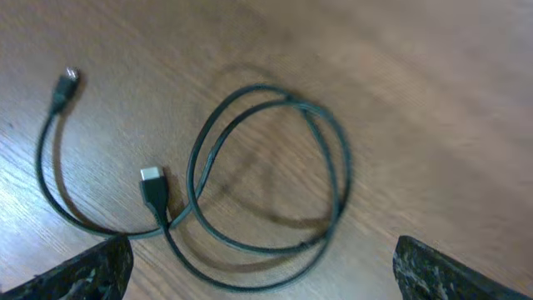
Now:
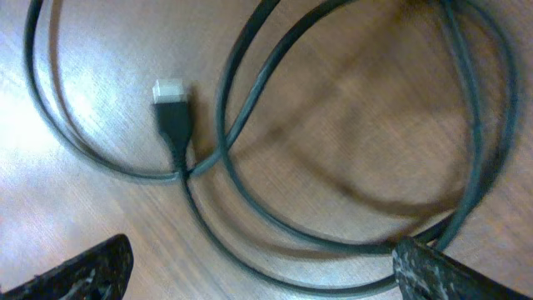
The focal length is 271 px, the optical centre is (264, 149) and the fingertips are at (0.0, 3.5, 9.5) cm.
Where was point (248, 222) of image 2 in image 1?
[215, 251]
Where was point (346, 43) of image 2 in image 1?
[257, 131]
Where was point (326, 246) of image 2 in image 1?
[267, 256]
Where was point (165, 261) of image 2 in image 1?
[155, 297]
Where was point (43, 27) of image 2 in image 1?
[49, 138]
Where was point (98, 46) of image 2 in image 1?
[93, 149]
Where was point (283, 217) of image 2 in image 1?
[237, 243]
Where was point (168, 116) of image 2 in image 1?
[151, 188]
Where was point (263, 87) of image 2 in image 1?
[213, 161]
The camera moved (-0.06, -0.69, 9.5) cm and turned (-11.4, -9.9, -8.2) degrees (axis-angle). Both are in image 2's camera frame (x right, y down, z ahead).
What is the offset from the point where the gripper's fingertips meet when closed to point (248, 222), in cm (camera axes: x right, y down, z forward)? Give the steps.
Match in image 1: (215, 251)
Lens distortion: small
With the camera's turn undone = (215, 251) rotated by (11.4, 9.9, 8.2) degrees = (254, 188)
Disparity in y = 188 - 222 = -34 px
Pixels from centre = 188 - 149 = 39 px
Depth = (focal length × move down - pixels from centre × move ahead) / disparity = (271 × (-0.69) - 39 × 9.5) / (-34) = (-186.99 - 370.5) / (-34) = -557.49 / (-34) = 16.4 cm
Right of the camera = (x - centre x) × depth / focal length = (248 - 264) × 16.4 / 271 = -1.0 cm
Down from the camera = (y - centre y) × depth / focal length = (222 - 149) × 16.4 / 271 = 4.4 cm
Offset = (right, down, depth) - fingertips = (-1.0, 4.4, 16.4) - (0.0, 3.5, 9.5) = (-1.0, 0.9, 6.9) cm
Between the fingers? no
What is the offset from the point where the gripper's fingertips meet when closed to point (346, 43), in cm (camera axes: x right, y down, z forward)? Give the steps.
Match in image 1: (257, 131)
Lens distortion: small
With the camera's turn undone = (257, 131) rotated by (11.4, 9.9, 8.2) degrees = (311, 77)
Disparity in x = 311 - 346 = -35 px
Pixels from centre = 311 - 264 = 47 px
Depth = (focal length × move right - pixels from centre × move ahead) / disparity = (271 × (-0.06) - 47 × 9.5) / (-35) = (-16.26 - 446.5) / (-35) = -462.76 / (-35) = 13.2 cm
Right of the camera = (x - centre x) × depth / focal length = (346 - 264) × 13.2 / 271 = 4.0 cm
Down from the camera = (y - centre y) × depth / focal length = (43 - 149) × 13.2 / 271 = -5.2 cm
Offset = (right, down, depth) - fingertips = (4.0, -5.2, 13.2) - (0.0, 3.5, 9.5) = (4.0, -8.7, 3.7) cm
Between the fingers? no
